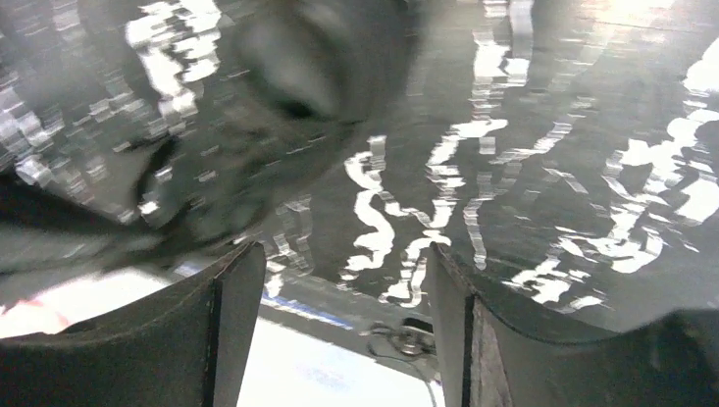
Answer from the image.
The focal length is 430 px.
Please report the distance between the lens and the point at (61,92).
320 millimetres
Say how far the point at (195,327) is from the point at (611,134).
198 millimetres
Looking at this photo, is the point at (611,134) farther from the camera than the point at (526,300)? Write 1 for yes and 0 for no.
1
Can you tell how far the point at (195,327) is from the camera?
83 millimetres
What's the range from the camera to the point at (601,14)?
165 millimetres
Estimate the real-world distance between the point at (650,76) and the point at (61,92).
378 millimetres
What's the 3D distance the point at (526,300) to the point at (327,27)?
123 millimetres
